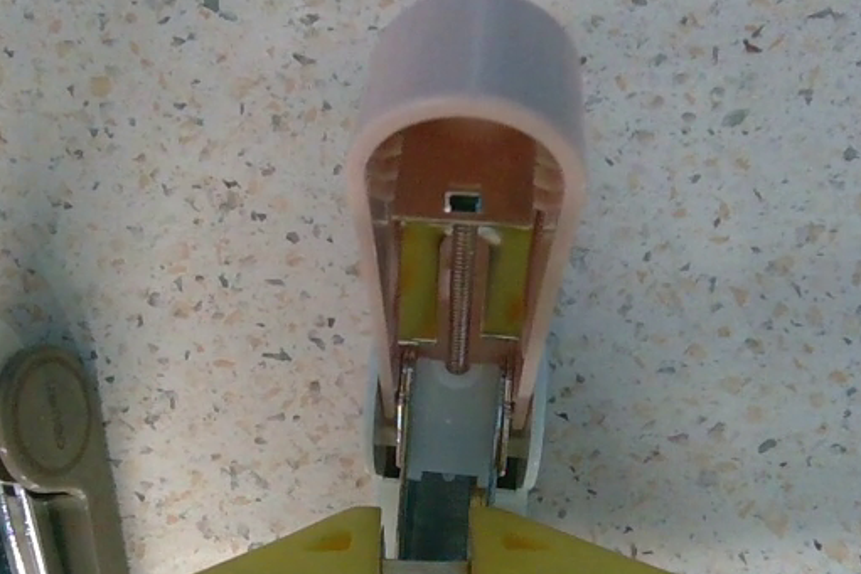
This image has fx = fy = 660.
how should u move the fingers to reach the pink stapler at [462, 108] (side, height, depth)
right: 0.2 centimeters / up: 6.2 centimeters / back: 1.4 centimeters
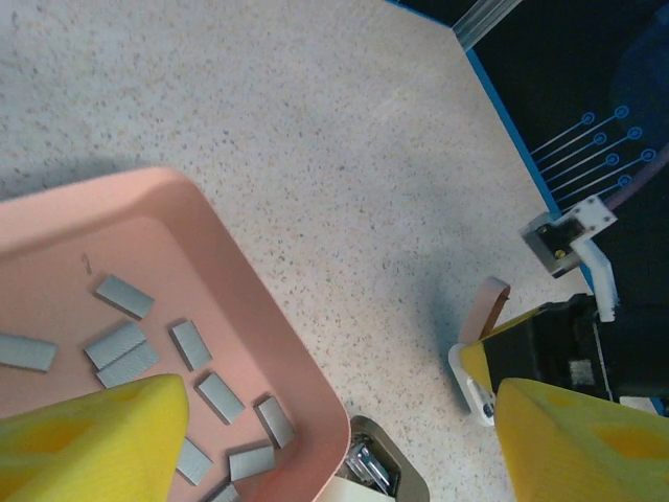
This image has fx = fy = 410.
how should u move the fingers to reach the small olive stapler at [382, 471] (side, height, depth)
right: 2.5 centimeters / down: 15.2 centimeters / forward: 8.7 centimeters
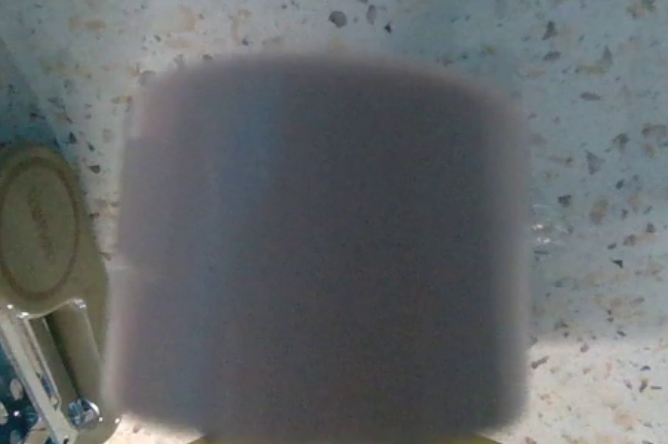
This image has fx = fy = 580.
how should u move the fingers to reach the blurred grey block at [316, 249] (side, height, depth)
left: 0.3 centimeters / up: 4.2 centimeters / back: 1.2 centimeters
